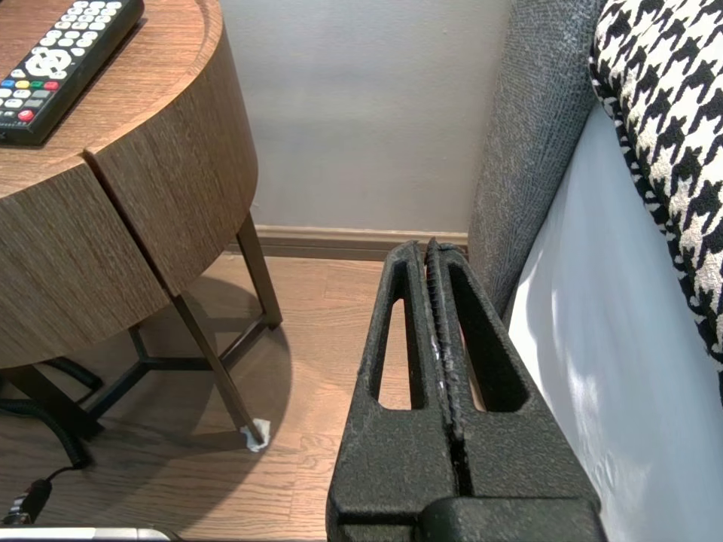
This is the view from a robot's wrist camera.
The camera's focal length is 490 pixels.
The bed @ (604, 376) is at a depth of 30.4 centimetres.
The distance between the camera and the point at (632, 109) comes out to 21.7 centimetres.
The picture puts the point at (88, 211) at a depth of 31.7 centimetres.
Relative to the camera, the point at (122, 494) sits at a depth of 67.2 centimetres.
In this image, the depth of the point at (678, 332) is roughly 23.3 centimetres.
